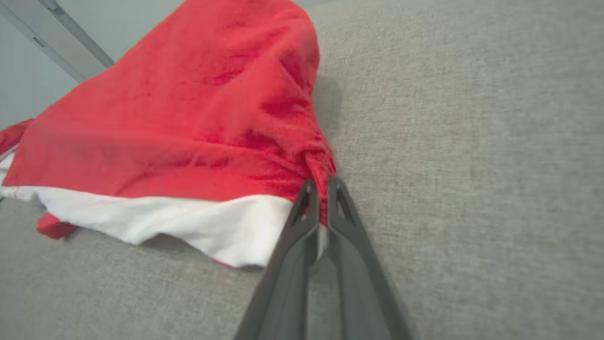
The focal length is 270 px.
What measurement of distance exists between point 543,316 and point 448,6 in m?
0.184

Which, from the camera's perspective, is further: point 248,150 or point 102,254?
point 102,254

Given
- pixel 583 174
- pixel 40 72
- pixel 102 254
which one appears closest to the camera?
pixel 583 174

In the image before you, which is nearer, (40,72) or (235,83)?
(235,83)

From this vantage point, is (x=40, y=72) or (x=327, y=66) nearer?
(x=327, y=66)

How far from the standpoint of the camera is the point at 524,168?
0.089 metres

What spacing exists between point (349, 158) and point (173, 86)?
0.100m

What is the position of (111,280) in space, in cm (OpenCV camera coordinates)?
(-10.2, 5.9, 14.4)

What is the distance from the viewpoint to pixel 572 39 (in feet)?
0.367

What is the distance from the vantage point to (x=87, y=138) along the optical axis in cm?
15.7

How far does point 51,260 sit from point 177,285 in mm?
131

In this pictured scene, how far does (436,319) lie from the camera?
76 mm

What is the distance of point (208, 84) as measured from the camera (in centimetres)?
13.4

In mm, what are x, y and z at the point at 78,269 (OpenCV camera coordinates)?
(-136, 61, 163)

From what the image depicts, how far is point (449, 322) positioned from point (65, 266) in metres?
0.216

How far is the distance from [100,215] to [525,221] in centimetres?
19.4

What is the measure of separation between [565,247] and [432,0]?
0.596ft

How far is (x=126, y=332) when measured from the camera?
121 millimetres

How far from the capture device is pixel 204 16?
137mm

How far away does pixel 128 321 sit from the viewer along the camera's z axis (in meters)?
0.124

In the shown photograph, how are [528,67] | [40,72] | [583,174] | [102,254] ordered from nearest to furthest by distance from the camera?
1. [583,174]
2. [528,67]
3. [102,254]
4. [40,72]

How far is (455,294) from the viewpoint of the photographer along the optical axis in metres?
0.078

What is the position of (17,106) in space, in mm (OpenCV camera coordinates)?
(-836, -186, 769)
